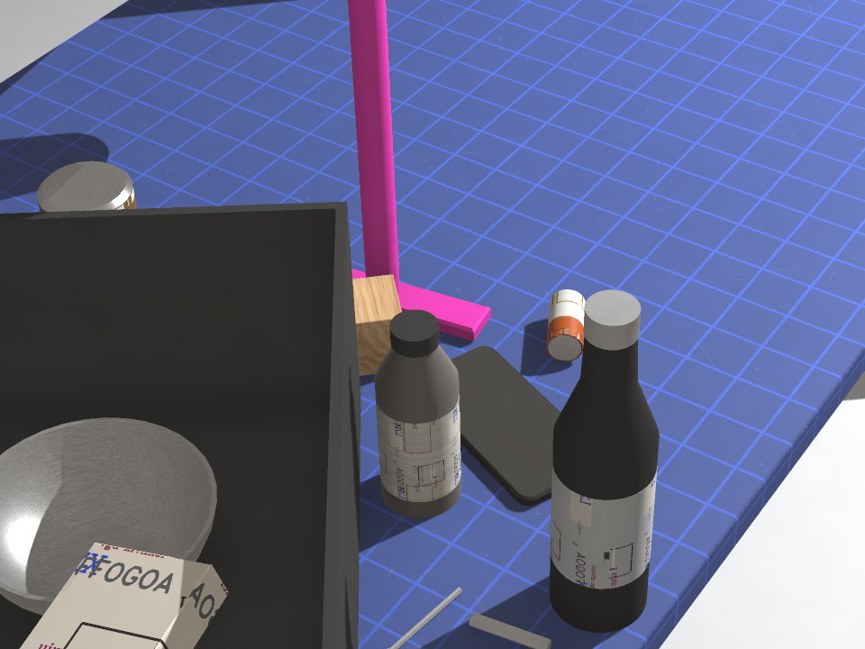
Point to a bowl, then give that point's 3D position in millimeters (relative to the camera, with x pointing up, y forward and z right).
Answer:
(97, 501), at (-115, 1154, -217)

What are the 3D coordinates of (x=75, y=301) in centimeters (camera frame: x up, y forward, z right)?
(1.5, 117.1, -23.5)

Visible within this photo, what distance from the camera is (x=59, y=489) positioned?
114.9 centimetres

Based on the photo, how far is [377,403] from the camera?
3.649 ft

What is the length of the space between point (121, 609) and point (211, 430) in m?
0.253

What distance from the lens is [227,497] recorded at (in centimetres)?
116.8

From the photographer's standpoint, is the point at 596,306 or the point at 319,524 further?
the point at 319,524

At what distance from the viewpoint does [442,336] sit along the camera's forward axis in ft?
4.231

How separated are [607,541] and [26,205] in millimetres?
624

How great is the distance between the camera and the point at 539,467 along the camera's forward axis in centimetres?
117.4

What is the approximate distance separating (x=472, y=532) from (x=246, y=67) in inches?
23.32

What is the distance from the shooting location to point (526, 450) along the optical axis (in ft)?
3.894

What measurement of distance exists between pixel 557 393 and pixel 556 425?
23.1 centimetres

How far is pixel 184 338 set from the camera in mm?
1194

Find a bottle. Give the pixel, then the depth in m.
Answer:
(418,419), 1.097 m

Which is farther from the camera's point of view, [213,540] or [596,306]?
[213,540]

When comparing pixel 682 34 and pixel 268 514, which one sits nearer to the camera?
pixel 268 514

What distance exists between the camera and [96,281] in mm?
1160

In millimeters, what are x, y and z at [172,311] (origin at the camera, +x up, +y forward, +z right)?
(9, 1178, -172)
